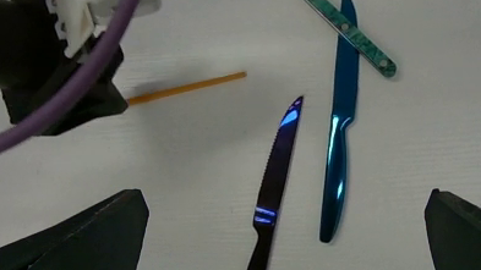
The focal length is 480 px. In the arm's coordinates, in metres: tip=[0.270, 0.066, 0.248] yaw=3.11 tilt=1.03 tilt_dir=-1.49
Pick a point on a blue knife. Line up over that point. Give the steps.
Blue knife: pixel (348, 59)
Going straight down, the gripper lands at: (344, 209)
Gap right in the picture: about 0.007 m
Gap up in the picture: about 0.124 m
Picture right, in the arm's axes = (cos(yaw), sin(yaw)) = (cos(3.11), sin(3.11)) = (-1.000, 0.032)
Picture up, in the arm's axes = (-sin(yaw), cos(yaw)) = (-0.032, -1.000)
Move = gap right * picture right + gap up * picture up = 0.007 * (-1.000, 0.032) + 0.124 * (-0.032, -1.000) = (-0.011, -0.124) m
Goal = tip + move = (0.270, 0.066) + (-0.011, -0.124) = (0.259, -0.058) m
Length of the move = sqrt((-0.011)^2 + (-0.124)^2) = 0.124 m
Lined up already (within 0.02 m)? 0.124 >= 0.02, so no
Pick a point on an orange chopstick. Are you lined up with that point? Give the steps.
Orange chopstick: pixel (154, 95)
Going straight down, the gripper lands at: (344, 209)
Gap right in the picture: about -0.167 m
Gap up in the picture: about 0.103 m
Picture right, in the arm's axes = (cos(yaw), sin(yaw)) = (cos(3.11), sin(3.11)) = (-1.000, 0.032)
Picture up, in the arm's axes = (-sin(yaw), cos(yaw)) = (-0.032, -1.000)
Move = gap right * picture right + gap up * picture up = -0.167 * (-1.000, 0.032) + 0.103 * (-0.032, -1.000) = (0.164, -0.108) m
Goal = tip + move = (0.270, 0.066) + (0.164, -0.108) = (0.434, -0.042) m
Length of the move = sqrt(0.164^2 + (-0.108)^2) = 0.196 m
Lined up (within 0.02 m)? 0.196 >= 0.02, so no
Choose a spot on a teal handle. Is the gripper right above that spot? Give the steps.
Teal handle: pixel (372, 53)
Going straight down, the gripper lands at: (344, 209)
Gap right in the picture: about 0.027 m
Gap up in the picture: about 0.125 m
Picture right, in the arm's axes = (cos(yaw), sin(yaw)) = (cos(3.11), sin(3.11)) = (-1.000, 0.032)
Picture up, in the arm's axes = (-sin(yaw), cos(yaw)) = (-0.032, -1.000)
Move = gap right * picture right + gap up * picture up = 0.027 * (-1.000, 0.032) + 0.125 * (-0.032, -1.000) = (-0.031, -0.124) m
Goal = tip + move = (0.270, 0.066) + (-0.031, -0.124) = (0.239, -0.058) m
Length of the move = sqrt((-0.031)^2 + (-0.124)^2) = 0.128 m
Lined up (within 0.02 m)? 0.128 >= 0.02, so no
